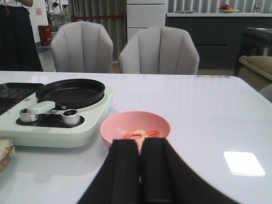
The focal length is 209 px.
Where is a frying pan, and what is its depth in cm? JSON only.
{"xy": [70, 91], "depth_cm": 57.2}
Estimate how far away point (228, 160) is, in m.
0.399
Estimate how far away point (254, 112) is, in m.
0.580
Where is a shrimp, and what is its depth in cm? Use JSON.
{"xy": [141, 133], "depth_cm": 44.0}
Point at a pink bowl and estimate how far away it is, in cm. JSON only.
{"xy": [123, 120], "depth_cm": 44.3}
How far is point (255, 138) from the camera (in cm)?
46.5
